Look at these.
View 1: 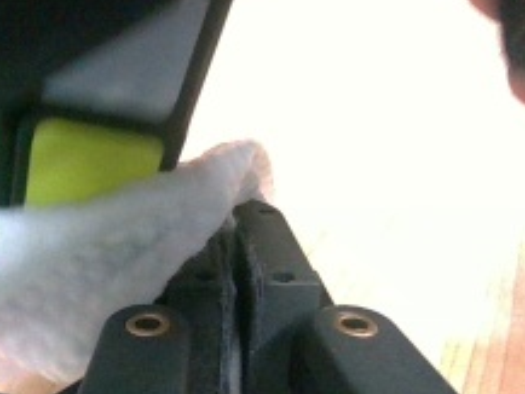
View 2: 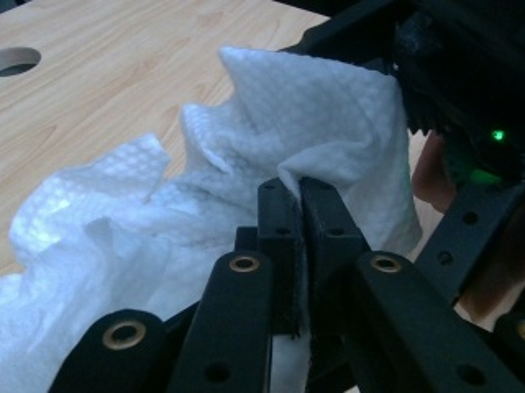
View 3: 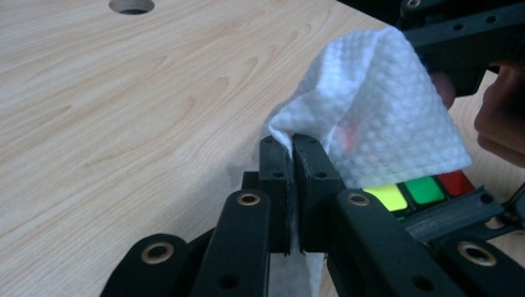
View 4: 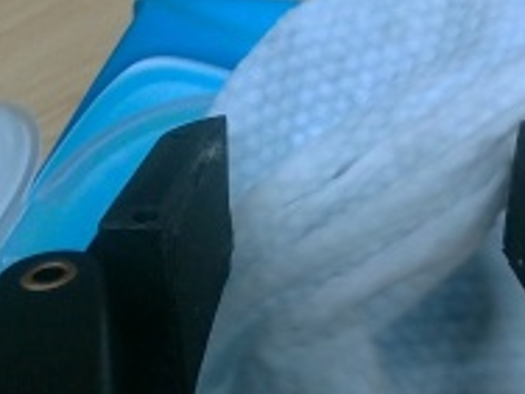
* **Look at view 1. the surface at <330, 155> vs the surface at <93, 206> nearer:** The surface at <93, 206>.
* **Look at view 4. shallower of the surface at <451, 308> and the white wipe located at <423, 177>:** The white wipe located at <423, 177>.
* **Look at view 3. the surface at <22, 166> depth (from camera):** 17 cm.
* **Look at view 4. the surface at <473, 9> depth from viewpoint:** 12 cm.
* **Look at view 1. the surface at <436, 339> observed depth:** 17 cm.
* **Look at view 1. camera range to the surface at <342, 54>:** 26 cm.
